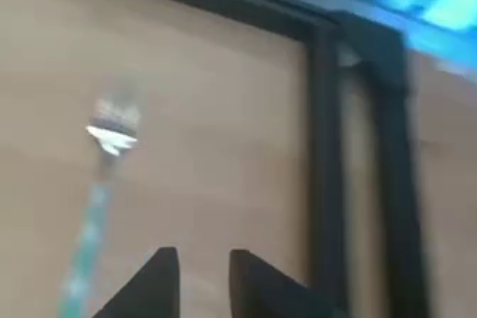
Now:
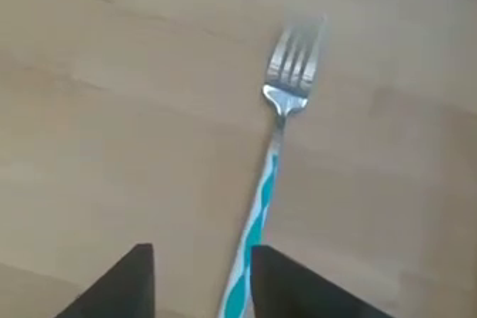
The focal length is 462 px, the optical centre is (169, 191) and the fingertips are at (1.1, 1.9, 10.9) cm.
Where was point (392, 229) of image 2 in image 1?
[210, 241]
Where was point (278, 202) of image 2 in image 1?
[112, 225]
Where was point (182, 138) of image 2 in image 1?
[18, 174]
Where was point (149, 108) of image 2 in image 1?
out of view
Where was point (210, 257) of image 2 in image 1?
[49, 279]
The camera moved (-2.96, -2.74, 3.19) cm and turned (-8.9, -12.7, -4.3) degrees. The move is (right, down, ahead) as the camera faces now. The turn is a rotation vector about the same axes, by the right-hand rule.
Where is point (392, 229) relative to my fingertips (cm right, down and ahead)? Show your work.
Same point in image 1: (210, 241)
Lens distortion: small
Corrected for the turn = (210, 241) rotated by (8.9, 12.7, 4.3) degrees = (315, 176)
Disparity in x = 315 - 392 = -77 px
Pixels from centre = 315 - 169 = 146 px
Depth = (focal length · move right - pixels from centre · move ahead) / disparity = (462 · (-2.96) - 146 · 3.19) / (-77) = (-1367.52 - 465.74) / (-77) = -1833.26 / (-77) = 23.8 cm
Right of the camera = (x - centre x) · depth / focal length = (392 - 169) · 23.8 / 462 = 11.5 cm
Down from the camera = (y - centre y) · depth / focal length = (229 - 191) · 23.8 / 462 = 2.0 cm
Offset = (right, down, depth) - fingertips = (11.5, 2.0, 23.8) - (1.1, 1.9, 10.9) = (10.4, 0.1, 12.9) cm
Is that point where the fingertips would close? no
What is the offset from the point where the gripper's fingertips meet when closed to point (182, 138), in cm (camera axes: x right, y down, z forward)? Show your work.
Same point in image 1: (18, 174)
Lens distortion: small
Corrected for the turn = (18, 174) rotated by (8.9, 12.7, 4.3) degrees = (128, 96)
Disparity in x = 128 - 182 = -54 px
Pixels from centre = 128 - 169 = -41 px
Depth = (focal length · move right - pixels from centre · move ahead) / disparity = (462 · (-2.96) - (-41) · 3.19) / (-54) = (-1367.52 - (-130.79)) / (-54) = -1236.73 / (-54) = 22.9 cm
Right of the camera = (x - centre x) · depth / focal length = (182 - 169) · 22.9 / 462 = 0.6 cm
Down from the camera = (y - centre y) · depth / focal length = (138 - 191) · 22.9 / 462 = -2.6 cm
Offset = (right, down, depth) - fingertips = (0.6, -2.6, 22.9) - (1.1, 1.9, 10.9) = (-0.5, -4.5, 12.0) cm
Is that point where the fingertips would close? no
